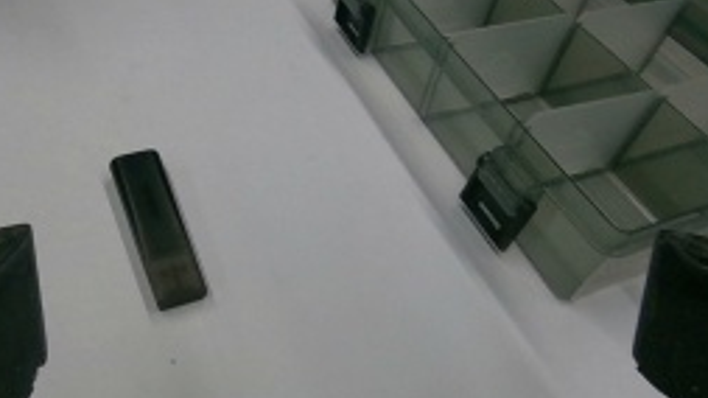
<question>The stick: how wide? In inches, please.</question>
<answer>The stick: about 0.6 inches.</answer>
